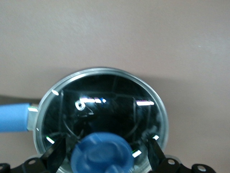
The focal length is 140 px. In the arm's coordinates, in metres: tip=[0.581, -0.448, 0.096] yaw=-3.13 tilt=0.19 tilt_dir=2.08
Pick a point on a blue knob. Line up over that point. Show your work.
Blue knob: at (102, 153)
Spot straight below the gripper: (107, 140)
Error right in the image ~ -0.006 m
Error up in the image ~ -0.001 m
Image right, in the arm's axes = (cos(yaw), sin(yaw)) = (cos(-3.13), sin(-3.13)) = (-1.000, -0.012)
Image up, in the arm's axes = (-sin(yaw), cos(yaw)) = (0.012, -1.000)
Move = error right * image right + error up * image up = -0.006 * (-1.000, -0.012) + (-0.001) * (0.012, -1.000) = (0.006, 0.001) m
Goal = tip + move = (0.581, -0.448) + (0.006, 0.001) = (0.587, -0.447) m
Distance to move = sqrt(0.006**2 + 0.001**2) = 0.006 m
Already lined up (within 0.02 m)? 0.006 < 0.02, so yes
